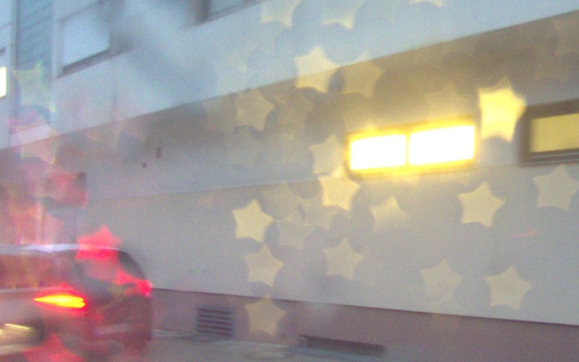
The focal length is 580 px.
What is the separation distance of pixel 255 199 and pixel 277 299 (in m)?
1.71

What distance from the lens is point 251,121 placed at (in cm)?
1027

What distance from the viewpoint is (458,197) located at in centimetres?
748

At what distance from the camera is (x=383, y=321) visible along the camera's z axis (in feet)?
26.4

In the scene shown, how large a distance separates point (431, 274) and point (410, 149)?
5.62ft

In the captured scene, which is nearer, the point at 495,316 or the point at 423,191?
the point at 495,316

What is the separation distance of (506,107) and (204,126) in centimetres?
576

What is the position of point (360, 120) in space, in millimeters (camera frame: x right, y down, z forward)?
(1051, -846, 8679)

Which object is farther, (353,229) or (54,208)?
(54,208)

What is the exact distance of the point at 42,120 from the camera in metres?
13.6

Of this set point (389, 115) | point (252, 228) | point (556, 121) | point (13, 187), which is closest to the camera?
point (556, 121)

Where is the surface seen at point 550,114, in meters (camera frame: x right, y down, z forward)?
(3.10, -0.76, 6.94)

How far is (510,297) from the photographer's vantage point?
6865 millimetres

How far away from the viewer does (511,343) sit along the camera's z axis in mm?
6810

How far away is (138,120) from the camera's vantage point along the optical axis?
1163cm

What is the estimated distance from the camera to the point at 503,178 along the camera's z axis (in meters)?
7.11

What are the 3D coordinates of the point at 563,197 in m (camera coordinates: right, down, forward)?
(3.14, 0.19, 6.62)

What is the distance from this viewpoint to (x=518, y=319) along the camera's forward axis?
6.76m

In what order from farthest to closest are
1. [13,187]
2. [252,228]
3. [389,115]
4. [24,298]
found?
[13,187] > [252,228] > [389,115] > [24,298]

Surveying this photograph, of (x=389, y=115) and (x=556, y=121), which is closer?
(x=556, y=121)

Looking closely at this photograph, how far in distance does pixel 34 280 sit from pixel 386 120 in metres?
5.25

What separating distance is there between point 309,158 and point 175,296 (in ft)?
13.3

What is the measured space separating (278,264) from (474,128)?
3781 millimetres
